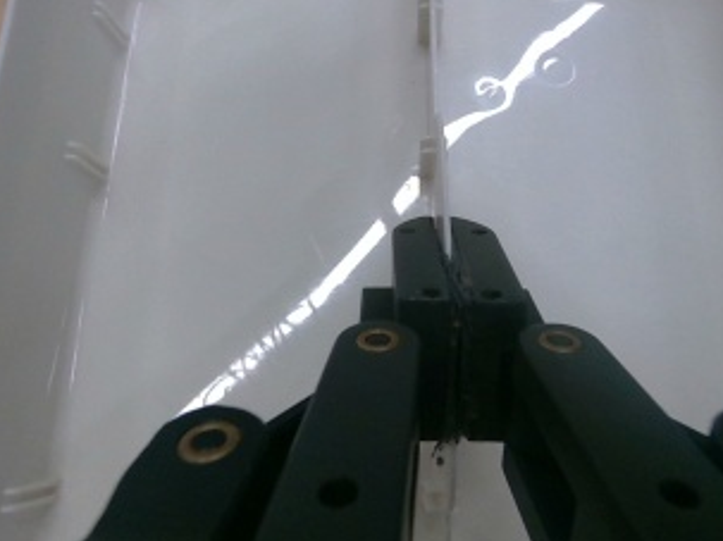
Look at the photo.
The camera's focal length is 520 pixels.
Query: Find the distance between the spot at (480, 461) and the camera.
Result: 150 millimeters
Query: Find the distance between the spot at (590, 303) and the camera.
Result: 159 millimeters
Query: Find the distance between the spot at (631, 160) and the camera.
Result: 167 millimeters
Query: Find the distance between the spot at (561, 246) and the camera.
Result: 164 millimeters
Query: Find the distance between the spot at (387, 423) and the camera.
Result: 62 millimeters
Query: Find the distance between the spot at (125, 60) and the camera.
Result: 207 millimeters
